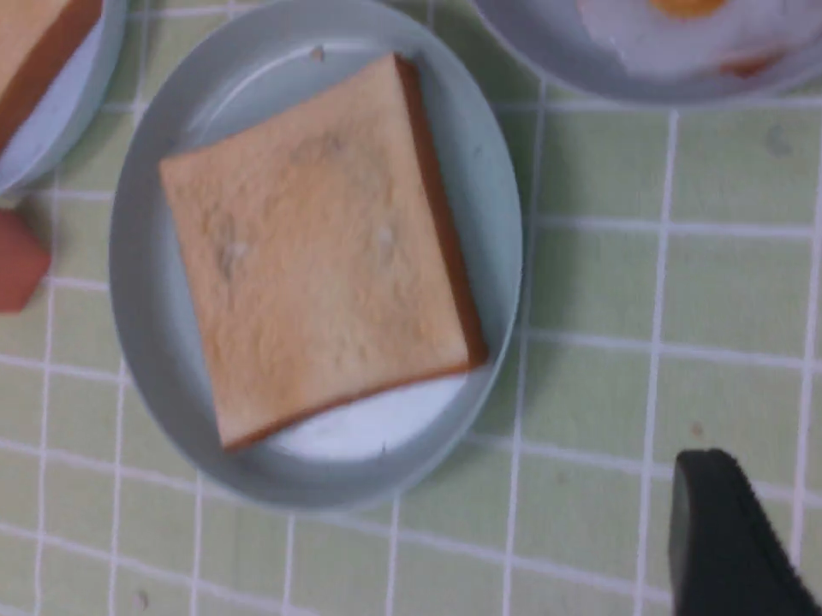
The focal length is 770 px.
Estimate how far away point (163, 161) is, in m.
0.326
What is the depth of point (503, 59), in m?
0.293
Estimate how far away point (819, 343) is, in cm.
25.0
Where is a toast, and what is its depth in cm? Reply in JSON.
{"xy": [337, 319], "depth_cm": 29.2}
